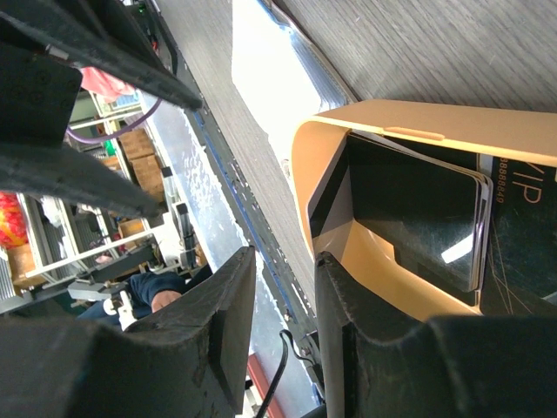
What's the depth of the spot at (525,45) in this frame in inches? -> Its depth is about 4.5 in.
what is distance of the spot at (190,191) to the camera
[inches] -> I'd estimate 32.9 in.
Work out whether the spot at (131,226) or the spot at (402,158) is the more distant one. -> The spot at (131,226) is the more distant one.
Which is at less depth: the spot at (36,237) or the spot at (392,385)? -> The closer one is the spot at (392,385).
From this vantage point, how far off is the spot at (43,124) in inches? -> Maybe 7.3 in.
Can you estimate how far the spot at (525,45) is from the spot at (392,385) in inches? -> Just about 4.7 in.
